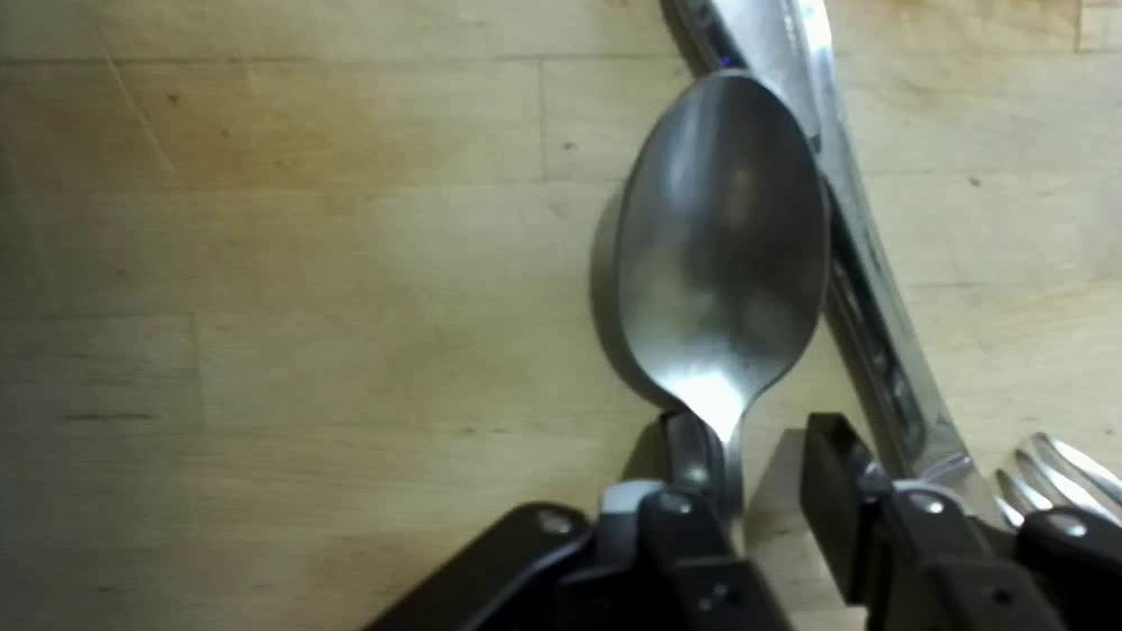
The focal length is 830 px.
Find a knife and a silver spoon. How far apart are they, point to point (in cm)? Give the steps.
Knife: at (888, 366), depth ≈ 17.4 cm
Silver spoon: at (724, 230), depth ≈ 15.2 cm
Difference across the image ≈ 4.5 cm
Depth difference = 17.4 - 15.2 = 2.2 cm
Total distance = √(difference across the image² + depth difference²) = √(4.5² + 2.2²) = 5.0 cm
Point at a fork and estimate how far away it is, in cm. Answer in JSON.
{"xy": [1102, 486], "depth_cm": 18.5}
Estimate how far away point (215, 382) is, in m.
0.164
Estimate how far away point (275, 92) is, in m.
0.157
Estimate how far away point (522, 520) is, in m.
0.119
